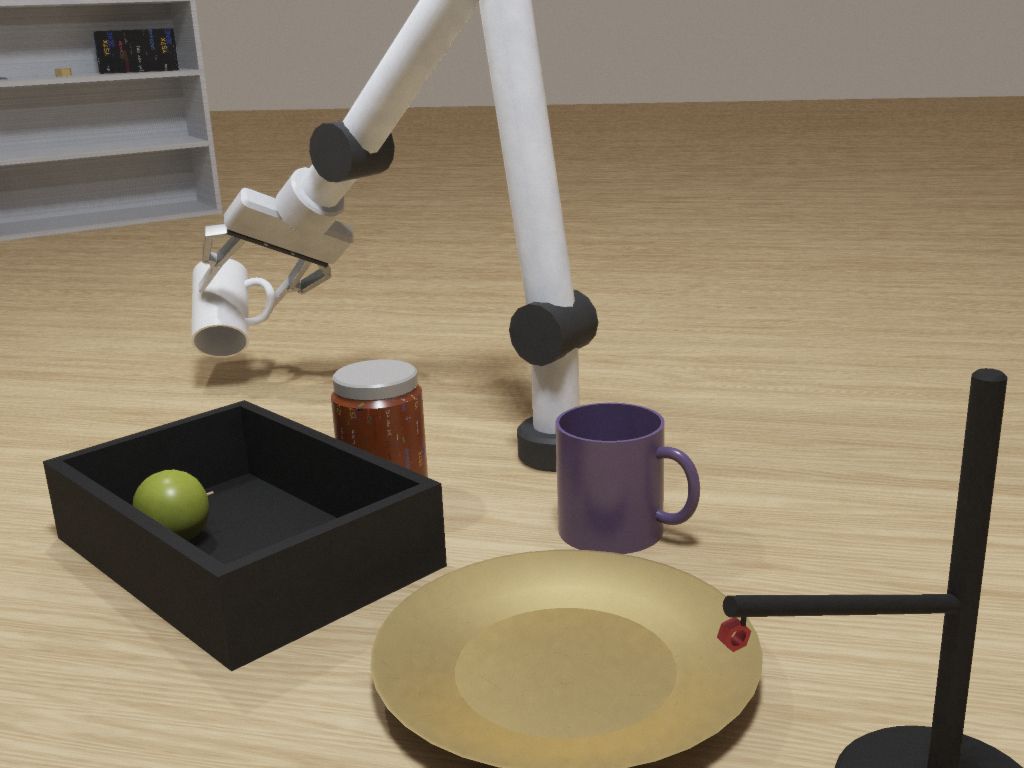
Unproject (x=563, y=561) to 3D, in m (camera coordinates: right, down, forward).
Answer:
(0.041, 0.140, 0.828)

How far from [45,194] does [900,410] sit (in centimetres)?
208.9

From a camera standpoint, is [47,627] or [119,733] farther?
[47,627]

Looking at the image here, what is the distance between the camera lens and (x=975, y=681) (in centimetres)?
69.5

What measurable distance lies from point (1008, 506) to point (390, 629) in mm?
562

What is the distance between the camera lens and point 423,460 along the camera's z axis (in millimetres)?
973

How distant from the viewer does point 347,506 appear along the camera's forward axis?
0.93 metres

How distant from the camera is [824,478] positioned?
1.00m

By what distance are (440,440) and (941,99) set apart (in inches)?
169.24

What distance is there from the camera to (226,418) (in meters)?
1.02

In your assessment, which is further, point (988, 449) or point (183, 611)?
point (183, 611)

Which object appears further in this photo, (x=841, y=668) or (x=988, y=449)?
(x=841, y=668)

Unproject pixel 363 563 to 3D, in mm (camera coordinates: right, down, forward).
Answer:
(-113, 137, 802)

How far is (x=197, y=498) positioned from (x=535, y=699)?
0.37 meters

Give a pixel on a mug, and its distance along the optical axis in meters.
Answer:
[225, 310], 1.260 meters

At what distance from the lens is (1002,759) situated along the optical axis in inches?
23.72

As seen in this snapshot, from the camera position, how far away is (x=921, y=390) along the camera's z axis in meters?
1.22

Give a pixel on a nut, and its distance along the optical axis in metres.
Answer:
[738, 637], 0.485 metres

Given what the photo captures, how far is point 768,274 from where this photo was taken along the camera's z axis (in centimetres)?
176.5
